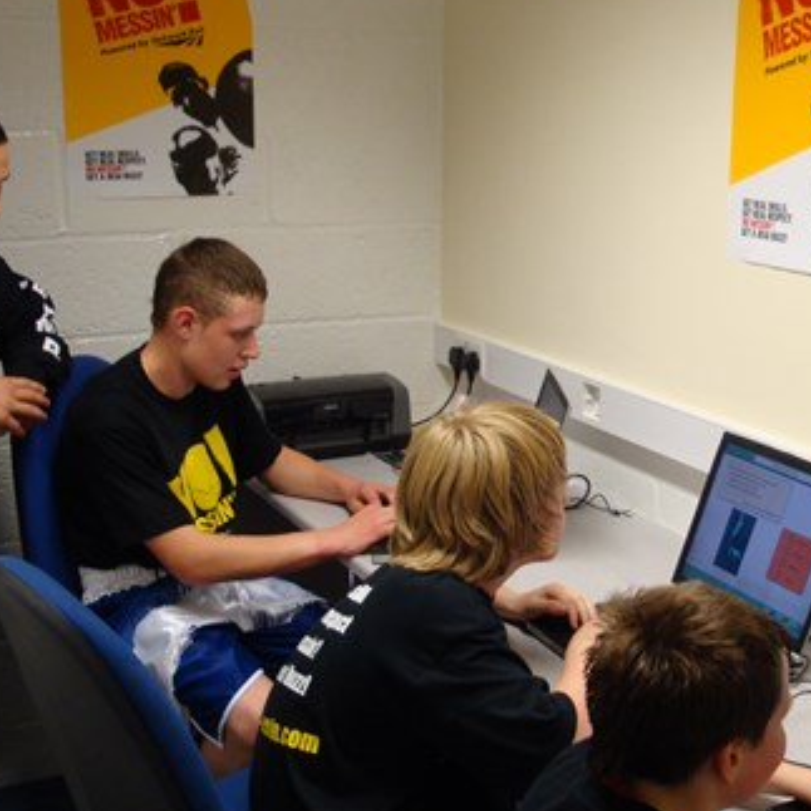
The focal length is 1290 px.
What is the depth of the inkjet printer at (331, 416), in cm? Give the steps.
Edge pixels: (265, 422), (410, 406)
True span ~ 33.5 cm
Apparent span = sqrt((410 - 265)**2 + (422 - 406)**2) = 146 px
Depth = focal length * true span / apparent span = 1290 * 33.5 / 146 = 296.0 cm
